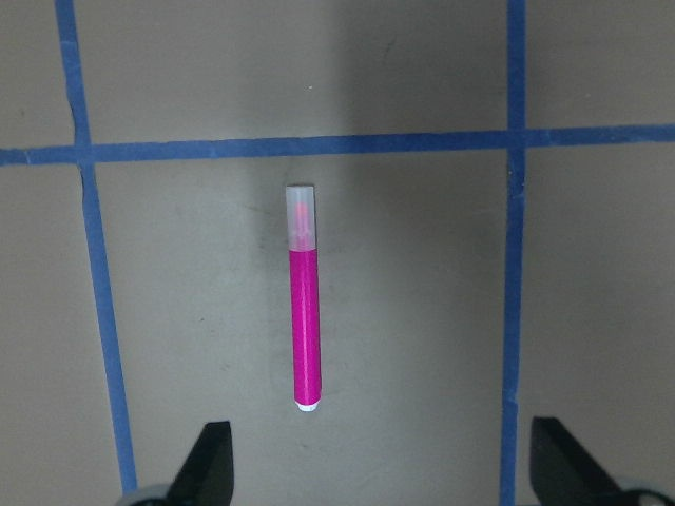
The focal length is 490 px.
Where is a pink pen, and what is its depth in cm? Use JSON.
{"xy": [299, 195], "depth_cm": 27.2}
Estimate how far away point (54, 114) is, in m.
0.268
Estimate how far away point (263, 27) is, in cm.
26.1
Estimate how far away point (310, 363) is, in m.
0.291
